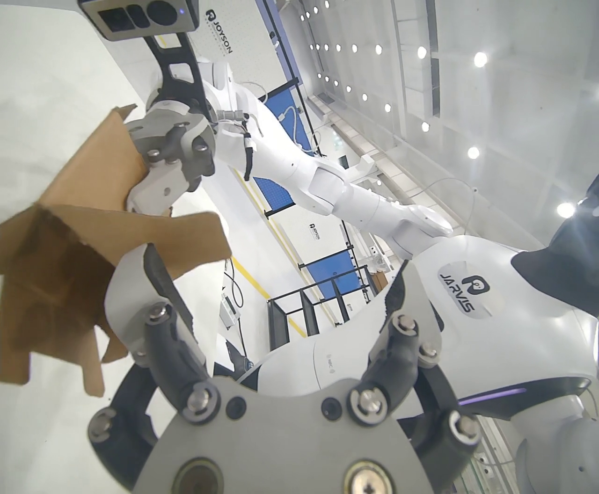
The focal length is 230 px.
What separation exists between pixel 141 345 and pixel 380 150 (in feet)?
22.302

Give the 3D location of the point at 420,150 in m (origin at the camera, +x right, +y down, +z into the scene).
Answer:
(2.954, -2.206, 4.805)

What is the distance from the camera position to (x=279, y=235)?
3.843 m

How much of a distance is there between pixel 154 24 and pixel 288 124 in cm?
292.0

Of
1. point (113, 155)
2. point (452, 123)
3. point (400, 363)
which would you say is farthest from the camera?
point (452, 123)

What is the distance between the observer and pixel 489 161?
3.452 meters

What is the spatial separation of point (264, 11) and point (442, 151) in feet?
13.099

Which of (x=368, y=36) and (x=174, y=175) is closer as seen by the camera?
(x=174, y=175)

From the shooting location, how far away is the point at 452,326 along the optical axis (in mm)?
321

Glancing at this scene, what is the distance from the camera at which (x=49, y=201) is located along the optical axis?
3.10 inches

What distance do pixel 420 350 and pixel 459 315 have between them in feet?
1.061

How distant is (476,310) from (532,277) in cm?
10.8

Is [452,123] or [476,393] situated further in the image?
[452,123]

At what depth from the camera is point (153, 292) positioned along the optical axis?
8.7 centimetres

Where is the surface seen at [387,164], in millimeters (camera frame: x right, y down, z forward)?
(2573, -2208, 5633)

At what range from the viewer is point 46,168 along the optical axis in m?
0.253

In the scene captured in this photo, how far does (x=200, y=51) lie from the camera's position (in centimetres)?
222.3

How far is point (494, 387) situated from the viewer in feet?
0.912

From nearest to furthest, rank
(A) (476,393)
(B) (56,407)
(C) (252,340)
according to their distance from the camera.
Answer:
(B) (56,407)
(A) (476,393)
(C) (252,340)

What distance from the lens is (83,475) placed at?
0.179 metres

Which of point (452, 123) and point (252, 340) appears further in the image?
point (452, 123)

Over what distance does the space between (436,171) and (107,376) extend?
569.2 cm

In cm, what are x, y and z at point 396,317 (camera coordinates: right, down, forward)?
(4.2, 2.6, 8.5)
